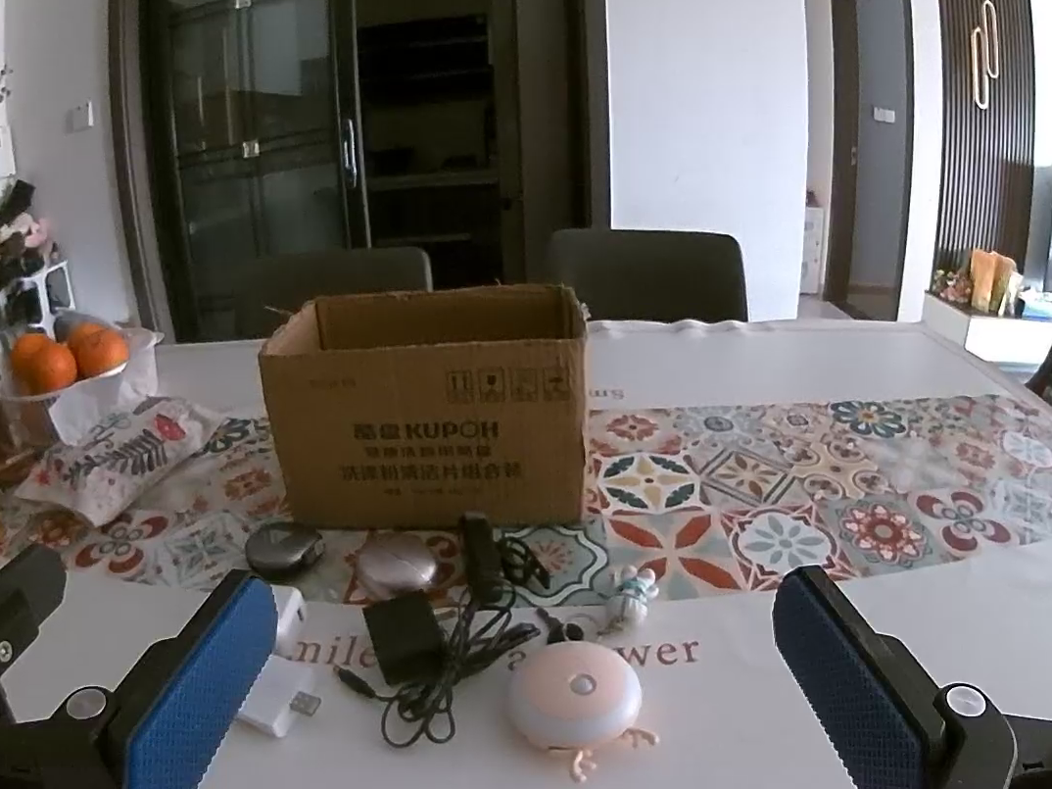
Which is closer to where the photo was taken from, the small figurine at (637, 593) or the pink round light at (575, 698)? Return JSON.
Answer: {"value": "pink round light"}
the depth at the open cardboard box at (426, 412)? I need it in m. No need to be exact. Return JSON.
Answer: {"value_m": 0.41}
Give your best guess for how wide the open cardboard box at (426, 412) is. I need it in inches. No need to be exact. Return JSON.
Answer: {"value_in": 9}
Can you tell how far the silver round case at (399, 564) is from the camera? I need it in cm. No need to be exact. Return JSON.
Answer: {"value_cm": 38}
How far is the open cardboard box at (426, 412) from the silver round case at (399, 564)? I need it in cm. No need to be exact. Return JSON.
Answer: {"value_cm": 10}
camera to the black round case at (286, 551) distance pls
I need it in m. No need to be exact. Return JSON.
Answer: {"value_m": 0.39}
